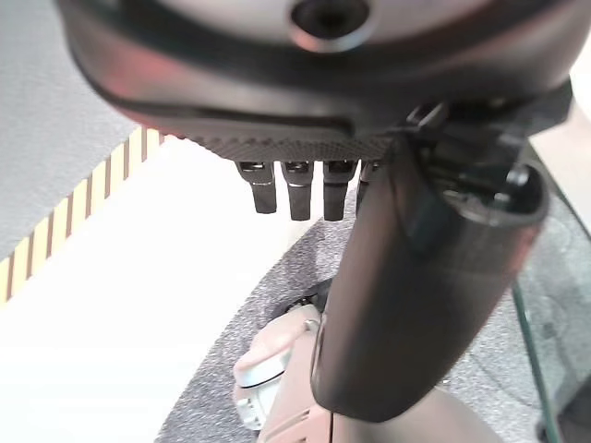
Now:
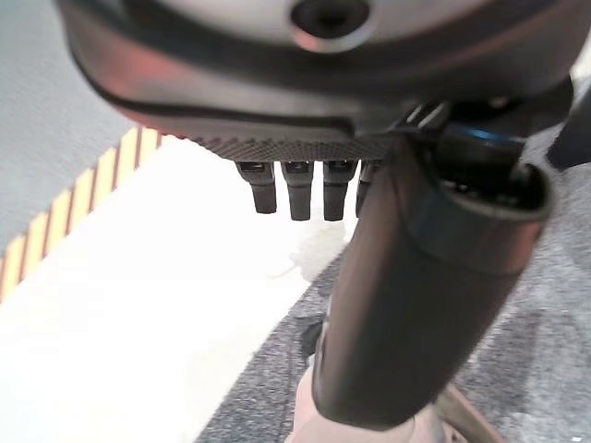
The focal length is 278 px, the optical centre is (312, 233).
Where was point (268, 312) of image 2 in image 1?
[224, 307]
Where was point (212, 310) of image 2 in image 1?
[179, 309]
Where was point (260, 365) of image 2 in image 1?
[220, 348]
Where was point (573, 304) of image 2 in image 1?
hidden
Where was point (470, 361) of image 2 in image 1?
hidden
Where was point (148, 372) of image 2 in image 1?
[129, 363]
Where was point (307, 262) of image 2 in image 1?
[252, 266]
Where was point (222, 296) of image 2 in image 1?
[186, 298]
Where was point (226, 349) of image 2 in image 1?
[192, 338]
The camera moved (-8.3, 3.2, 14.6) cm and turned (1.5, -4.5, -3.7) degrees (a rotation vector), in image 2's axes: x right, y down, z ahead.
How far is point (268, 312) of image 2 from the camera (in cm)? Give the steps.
Same point in image 1: (224, 307)
Lens distortion: small
Corrected for the turn = (224, 307) rotated by (-1.5, 4.5, 3.7) degrees = (242, 308)
Parallax in x = 242 - 268 = -26 px
Pixels from centre = 242 - 312 = -70 px
Depth = (focal length × move right - pixels from centre × move ahead) / parallax = (278 × (-8.3) - (-70) × 14.6) / (-26) = (-2307.4 - (-1022)) / (-26) = -1285.4 / (-26) = 49.4 cm
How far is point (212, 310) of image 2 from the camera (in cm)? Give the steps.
Same point in image 1: (179, 309)
Lens distortion: small
Corrected for the turn = (179, 309) rotated by (-1.5, 4.5, 3.7) degrees = (199, 306)
Parallax in x = 199 - 212 = -13 px
Pixels from centre = 199 - 312 = -113 px
Depth = (focal length × move right - pixels from centre × move ahead) / parallax = (278 × (-8.3) - (-113) × 14.6) / (-13) = (-2307.4 - (-1649.8)) / (-13) = -657.6 / (-13) = 50.6 cm
